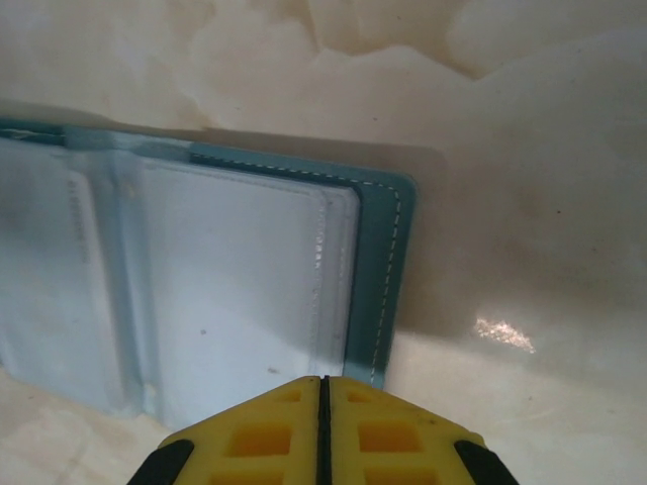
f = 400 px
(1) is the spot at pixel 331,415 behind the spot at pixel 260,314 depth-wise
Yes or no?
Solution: No.
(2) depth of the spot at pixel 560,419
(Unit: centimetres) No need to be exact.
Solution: Around 10 cm.
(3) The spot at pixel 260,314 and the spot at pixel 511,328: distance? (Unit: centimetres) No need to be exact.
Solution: Around 6 cm.
